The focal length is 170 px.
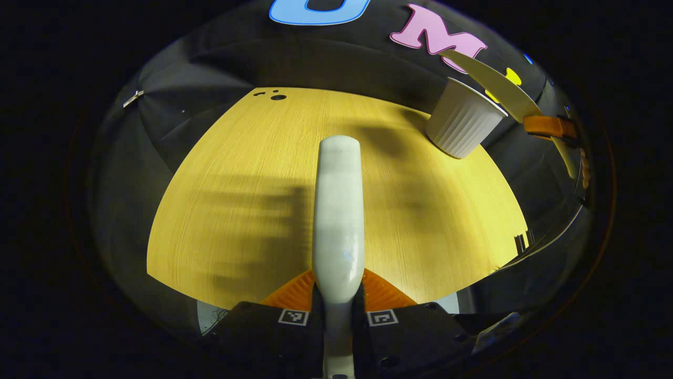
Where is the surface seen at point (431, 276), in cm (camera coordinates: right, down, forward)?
(15.2, 15.1, 20.5)

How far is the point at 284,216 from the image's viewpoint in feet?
0.79

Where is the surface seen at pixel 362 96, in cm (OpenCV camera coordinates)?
(10.2, -42.4, 55.0)

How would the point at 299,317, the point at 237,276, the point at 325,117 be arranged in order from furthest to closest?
1. the point at 325,117
2. the point at 237,276
3. the point at 299,317

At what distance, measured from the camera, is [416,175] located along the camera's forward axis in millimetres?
334

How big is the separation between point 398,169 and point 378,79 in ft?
1.39

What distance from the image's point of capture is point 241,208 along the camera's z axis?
9.20 inches

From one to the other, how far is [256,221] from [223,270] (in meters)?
0.10

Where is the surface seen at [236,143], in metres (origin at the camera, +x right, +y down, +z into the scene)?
(-0.221, -0.124, 0.312)

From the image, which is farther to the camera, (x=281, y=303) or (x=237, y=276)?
(x=237, y=276)

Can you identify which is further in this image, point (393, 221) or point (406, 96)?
point (406, 96)

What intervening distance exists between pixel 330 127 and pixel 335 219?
1.125 ft

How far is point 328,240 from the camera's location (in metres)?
0.11

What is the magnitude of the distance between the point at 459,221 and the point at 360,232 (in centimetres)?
29.5

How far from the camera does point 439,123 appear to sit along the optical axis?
1.283 feet

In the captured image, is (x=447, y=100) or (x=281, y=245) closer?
(x=281, y=245)

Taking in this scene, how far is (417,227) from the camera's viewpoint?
25.8 cm

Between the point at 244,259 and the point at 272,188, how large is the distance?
5.37 inches

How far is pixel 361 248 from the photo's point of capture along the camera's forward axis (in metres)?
0.11

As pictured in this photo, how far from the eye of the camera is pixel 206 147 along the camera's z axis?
0.963ft

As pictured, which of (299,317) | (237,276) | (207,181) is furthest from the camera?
(207,181)

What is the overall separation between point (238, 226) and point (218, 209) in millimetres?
53

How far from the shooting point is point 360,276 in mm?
103
